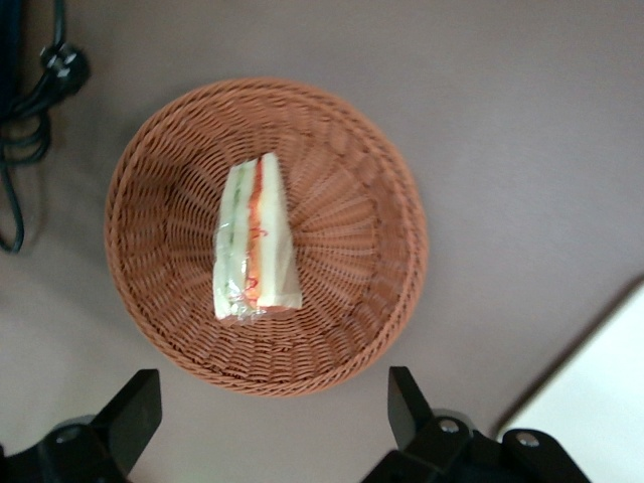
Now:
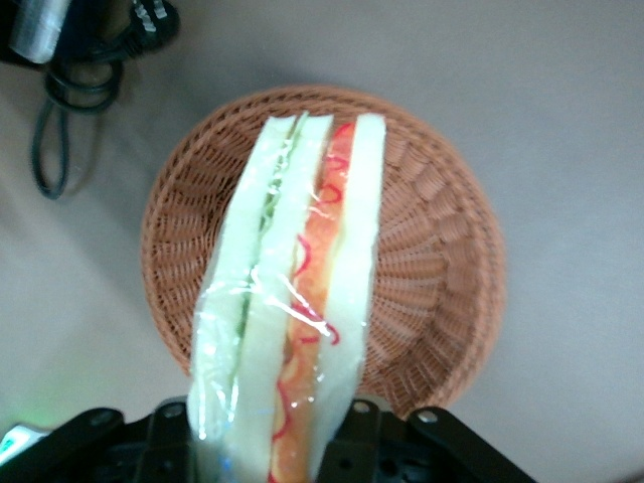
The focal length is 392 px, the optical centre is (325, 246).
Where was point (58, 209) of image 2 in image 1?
[23, 262]
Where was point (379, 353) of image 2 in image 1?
[343, 298]
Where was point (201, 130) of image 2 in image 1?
[133, 147]
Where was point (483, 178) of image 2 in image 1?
[383, 123]
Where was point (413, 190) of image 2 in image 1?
[328, 149]
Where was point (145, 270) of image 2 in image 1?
[118, 284]
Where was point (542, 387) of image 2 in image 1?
[487, 285]
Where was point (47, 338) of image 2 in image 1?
[45, 387]
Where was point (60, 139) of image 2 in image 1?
[8, 195]
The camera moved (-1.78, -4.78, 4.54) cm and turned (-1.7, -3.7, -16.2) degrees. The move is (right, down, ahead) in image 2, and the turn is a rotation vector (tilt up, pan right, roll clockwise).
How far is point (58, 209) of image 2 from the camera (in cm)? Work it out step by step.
Same point in image 1: (23, 262)
Lens distortion: small
Without the rotation = (23, 262) rotated by (1.7, 3.7, 16.2) degrees = (69, 172)
Shift in y = 172 - 209 = -37 px
Pixels from centre = 172 - 246 = -74 px
Depth = (focal length × move down - pixels from centre × move ahead) / shift = (392 × (-4.78) - (-74) × 4.54) / (-37) = (-1873.76 - (-335.96)) / (-37) = -1537.8 / (-37) = 41.6 cm
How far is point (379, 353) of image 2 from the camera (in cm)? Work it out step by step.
Same point in image 1: (343, 298)
Lens distortion: small
Without the rotation = (343, 298) rotated by (1.7, 3.7, 16.2) degrees = (354, 293)
Shift in y = 293 - 353 = -60 px
Pixels from centre = 293 - 246 = 47 px
Depth = (focal length × move down - pixels from centre × move ahead) / shift = (392 × (-4.78) - 47 × 4.54) / (-60) = (-1873.76 - 213.38) / (-60) = -2087.14 / (-60) = 34.8 cm
